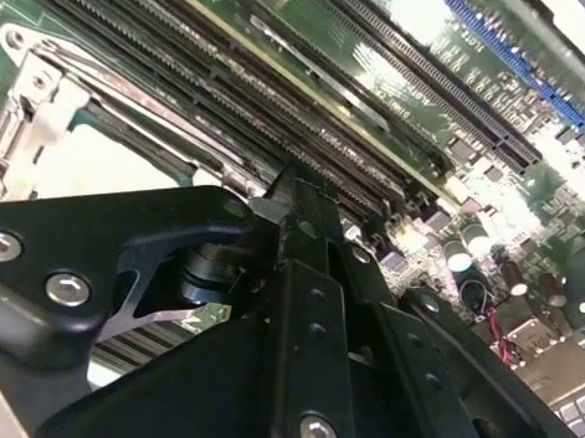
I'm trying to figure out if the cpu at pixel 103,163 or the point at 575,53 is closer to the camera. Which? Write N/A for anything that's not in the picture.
The point at 575,53.
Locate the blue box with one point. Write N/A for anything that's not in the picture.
N/A
